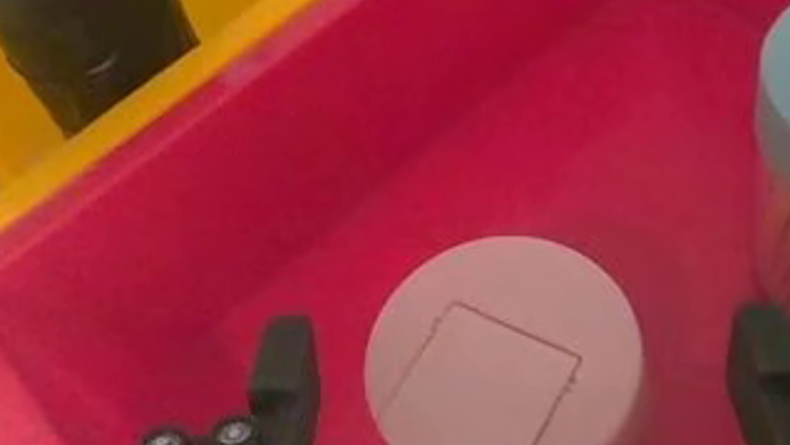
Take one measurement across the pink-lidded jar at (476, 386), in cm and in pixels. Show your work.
Physical size ≈ 4.7 cm
Edge pixels: (366, 386), (642, 386)
Size in the image = 642 − 366 = 276 px
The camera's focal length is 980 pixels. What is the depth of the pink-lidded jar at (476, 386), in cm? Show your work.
Distance from the camera = focal length × physical size ÷ size in the image = 980 × 4.7 ÷ 276 = 16.7 cm
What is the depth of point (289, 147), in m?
0.263
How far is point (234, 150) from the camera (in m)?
0.251
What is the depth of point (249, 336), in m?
0.278
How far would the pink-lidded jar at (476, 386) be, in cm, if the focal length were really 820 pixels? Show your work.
Distance from the camera = focal length × physical size ÷ size in the image = 820 × 4.7 ÷ 276 = 14.0 cm
